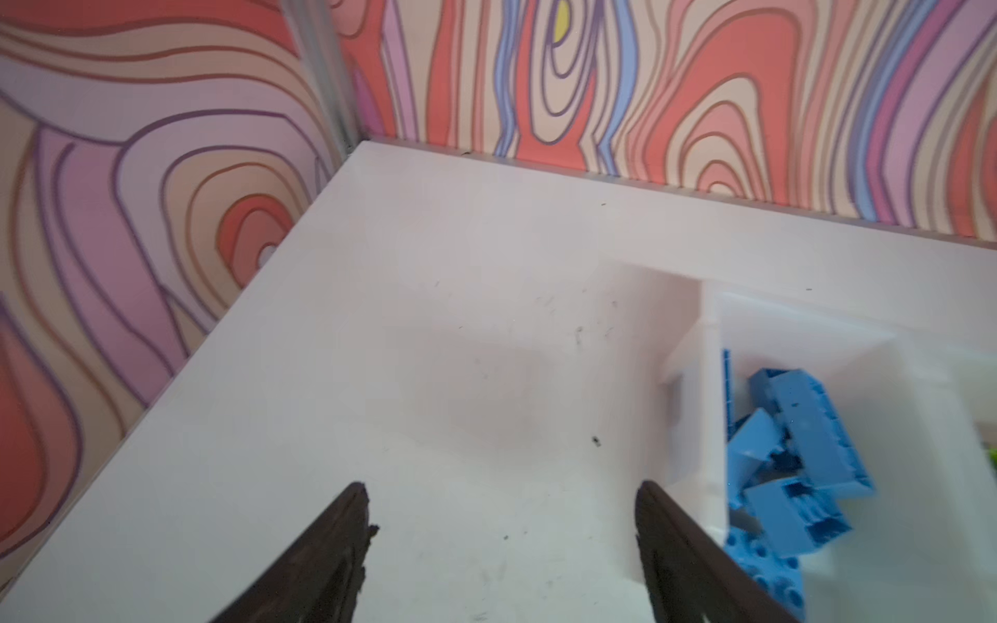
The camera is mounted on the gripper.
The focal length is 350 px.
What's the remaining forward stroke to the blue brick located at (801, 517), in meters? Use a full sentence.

Projected onto the approach axis, the distance from the fingertips to the blue brick located at (801, 517) comes to 0.053 meters.

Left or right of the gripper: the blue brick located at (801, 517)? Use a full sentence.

The blue brick located at (801, 517) is positioned to the gripper's right.

